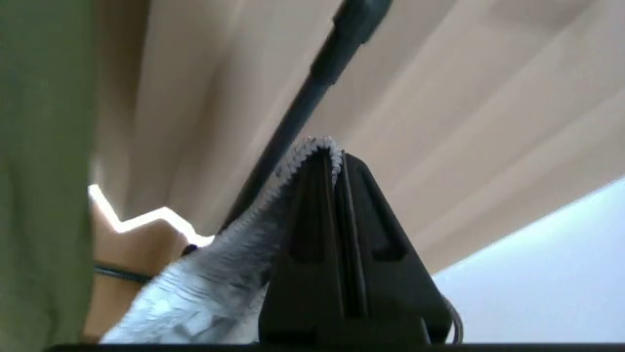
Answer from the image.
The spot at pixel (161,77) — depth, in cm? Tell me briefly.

From where the picture was taken, the spot at pixel (161,77) is about 54.0 cm away.

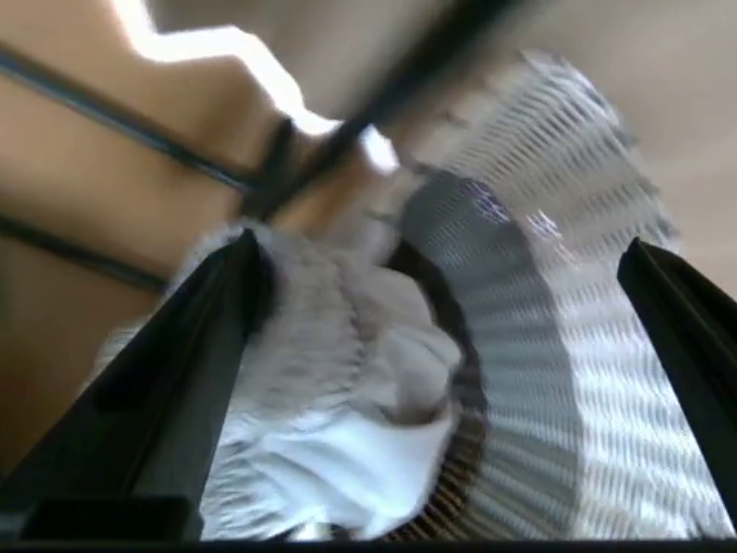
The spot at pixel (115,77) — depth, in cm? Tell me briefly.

From where the picture was taken, the spot at pixel (115,77) is about 58.7 cm away.

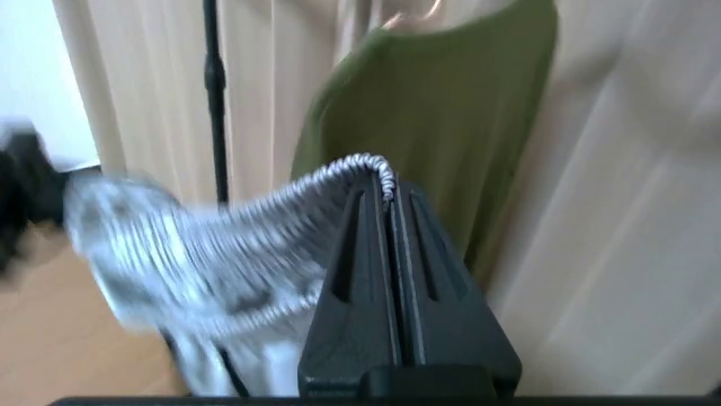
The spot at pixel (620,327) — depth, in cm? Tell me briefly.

From where the picture was taken, the spot at pixel (620,327) is about 62.2 cm away.

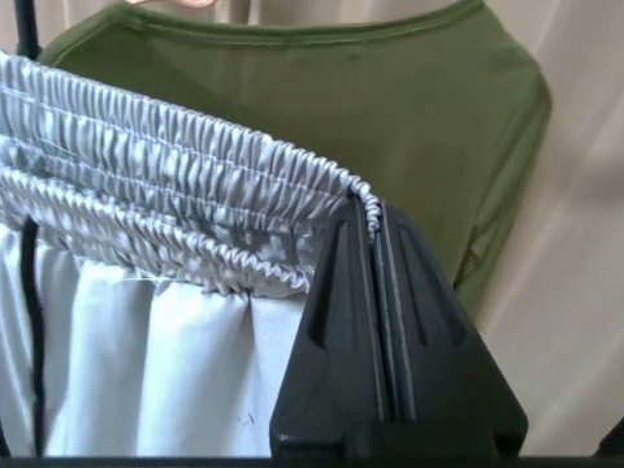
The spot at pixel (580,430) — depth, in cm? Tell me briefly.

From where the picture was taken, the spot at pixel (580,430) is about 66.2 cm away.

